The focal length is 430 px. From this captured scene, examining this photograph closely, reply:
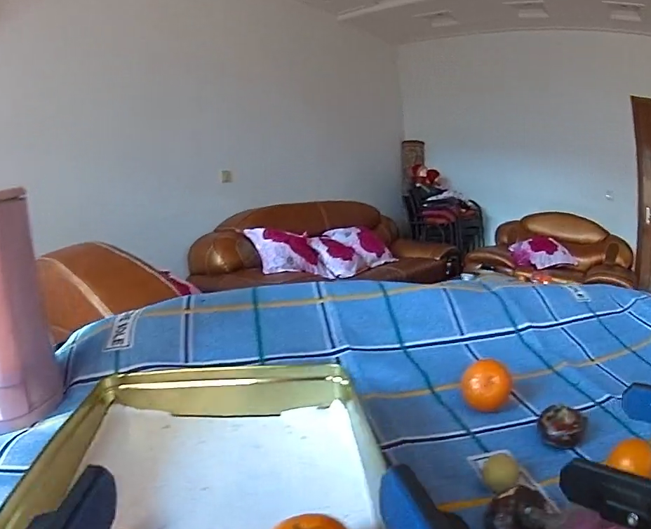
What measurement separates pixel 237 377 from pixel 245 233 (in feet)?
8.113

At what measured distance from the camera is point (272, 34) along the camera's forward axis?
326.1 centimetres

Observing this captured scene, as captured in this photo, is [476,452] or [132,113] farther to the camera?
[132,113]

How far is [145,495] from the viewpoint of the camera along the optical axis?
221 millimetres

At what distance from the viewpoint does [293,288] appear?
51.4cm

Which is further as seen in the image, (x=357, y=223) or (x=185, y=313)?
(x=357, y=223)

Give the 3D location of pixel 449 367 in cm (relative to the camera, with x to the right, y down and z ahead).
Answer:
(13.1, 10.1, 42.5)

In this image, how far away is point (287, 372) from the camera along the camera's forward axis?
1.059 feet

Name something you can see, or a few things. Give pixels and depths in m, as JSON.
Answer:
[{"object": "gold tin tray", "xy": [62, 442], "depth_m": 0.217}]

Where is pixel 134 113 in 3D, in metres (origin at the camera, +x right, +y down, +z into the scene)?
(-1.144, -1.019, 2.430)

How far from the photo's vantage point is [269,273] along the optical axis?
250.5cm

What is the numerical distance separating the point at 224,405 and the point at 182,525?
4.99 inches

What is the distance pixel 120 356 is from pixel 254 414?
0.597 feet

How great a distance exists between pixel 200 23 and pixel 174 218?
5.011 ft

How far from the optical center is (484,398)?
335 millimetres

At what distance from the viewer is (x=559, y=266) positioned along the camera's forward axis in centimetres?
313.4

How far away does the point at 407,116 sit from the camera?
4717mm

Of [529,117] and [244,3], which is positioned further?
[529,117]
